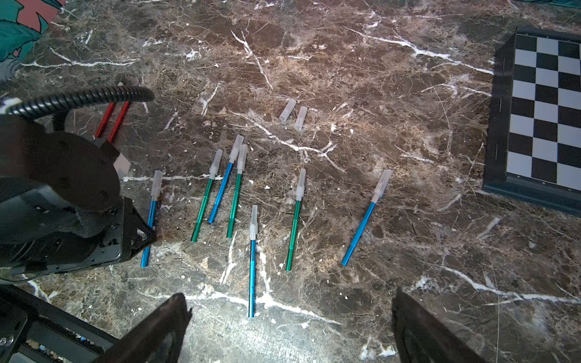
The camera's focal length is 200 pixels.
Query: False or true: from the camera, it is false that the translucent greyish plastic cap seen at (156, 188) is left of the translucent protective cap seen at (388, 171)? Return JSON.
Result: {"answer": "false"}
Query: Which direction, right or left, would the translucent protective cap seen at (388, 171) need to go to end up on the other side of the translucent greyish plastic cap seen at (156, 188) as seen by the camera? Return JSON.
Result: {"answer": "left"}
